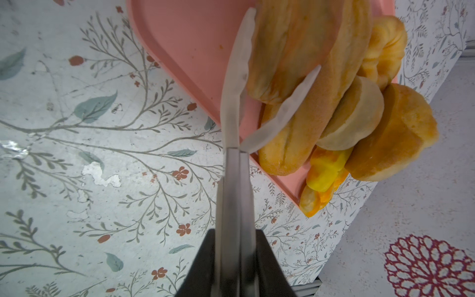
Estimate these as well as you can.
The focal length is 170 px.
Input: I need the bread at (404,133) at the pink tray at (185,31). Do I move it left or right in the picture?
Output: Left
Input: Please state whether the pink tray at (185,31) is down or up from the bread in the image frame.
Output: Up
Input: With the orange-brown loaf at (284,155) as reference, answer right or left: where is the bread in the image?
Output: Right
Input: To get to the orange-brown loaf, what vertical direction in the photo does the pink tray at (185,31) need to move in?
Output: Down
